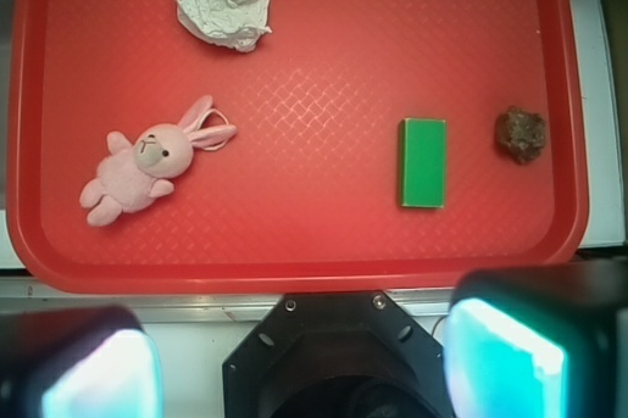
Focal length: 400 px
> Is the gripper opening of 2.1 centimeters wide enough to fit around the block at x=423, y=161?
No
> In the picture, would the block at x=423, y=161 be moved right or left to get to the stone?
Right
> Suppose the fingers open to 6 centimeters. Is the stone narrow enough to slip between them?
Yes
